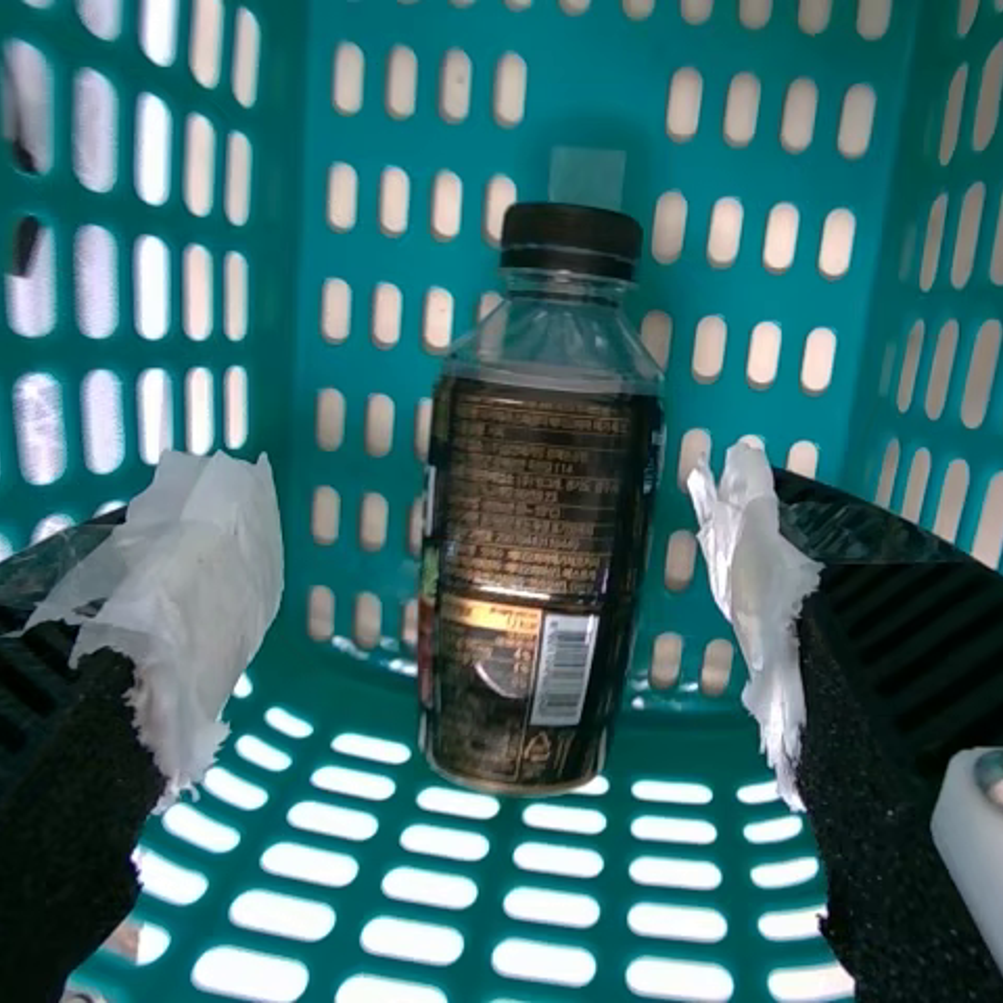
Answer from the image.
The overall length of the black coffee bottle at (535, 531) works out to 16 cm.
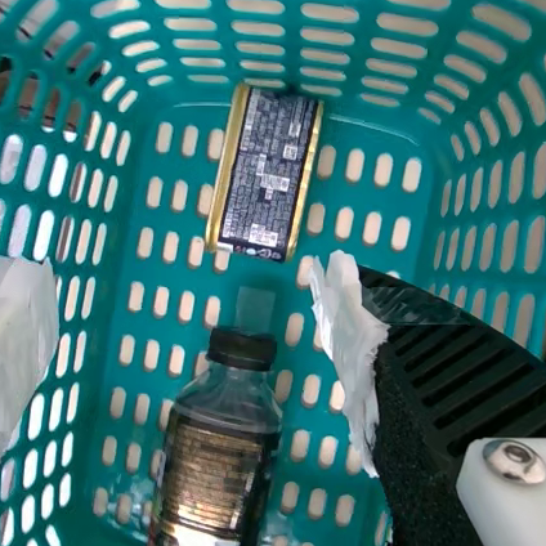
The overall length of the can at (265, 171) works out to 9 cm.
